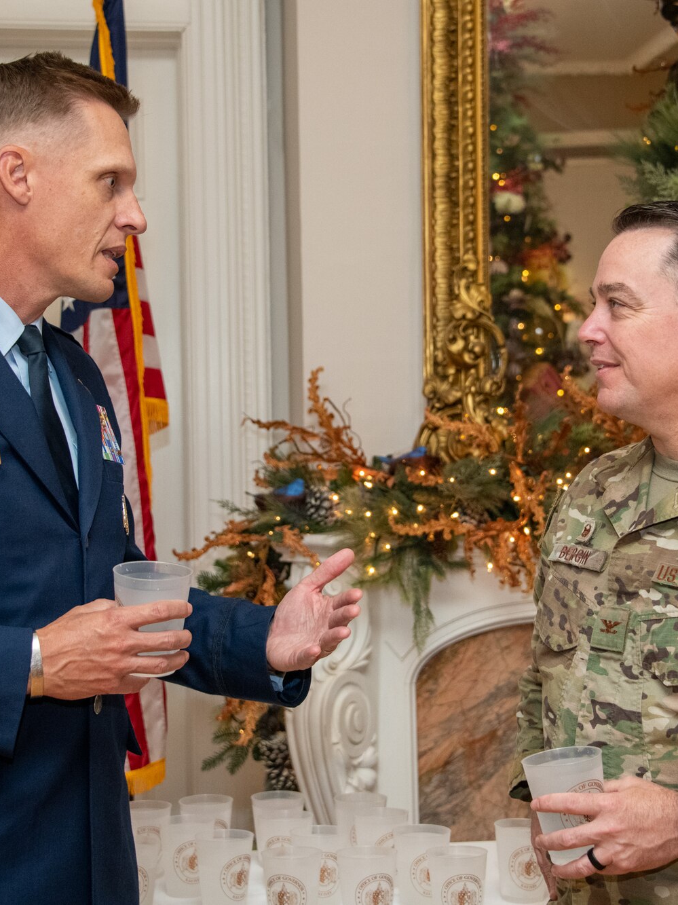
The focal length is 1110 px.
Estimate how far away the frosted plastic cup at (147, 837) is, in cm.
198.7
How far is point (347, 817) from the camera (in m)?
2.119
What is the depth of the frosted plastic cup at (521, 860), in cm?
189.4
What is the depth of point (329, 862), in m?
1.892
